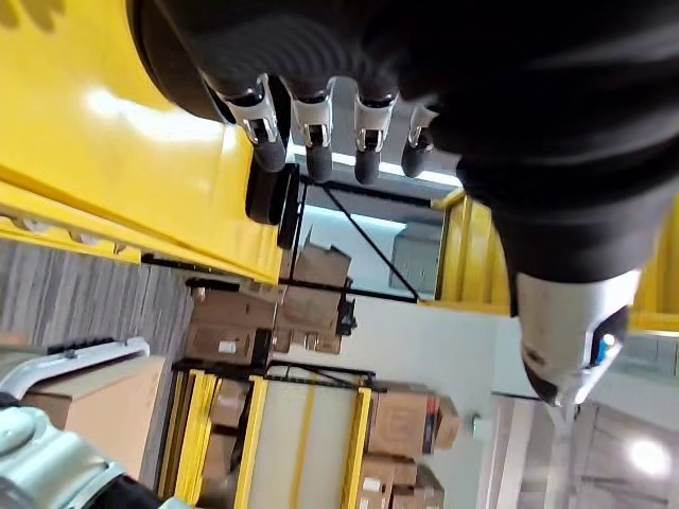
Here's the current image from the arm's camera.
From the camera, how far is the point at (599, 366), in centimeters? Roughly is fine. roughly 17 centimeters
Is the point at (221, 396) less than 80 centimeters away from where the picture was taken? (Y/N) N
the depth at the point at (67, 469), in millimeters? roughly 239 millimeters
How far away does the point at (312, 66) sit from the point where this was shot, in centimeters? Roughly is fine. roughly 10 centimeters
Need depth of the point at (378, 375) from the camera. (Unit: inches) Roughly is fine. roughly 97 inches
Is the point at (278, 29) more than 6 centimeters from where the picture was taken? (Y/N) Y
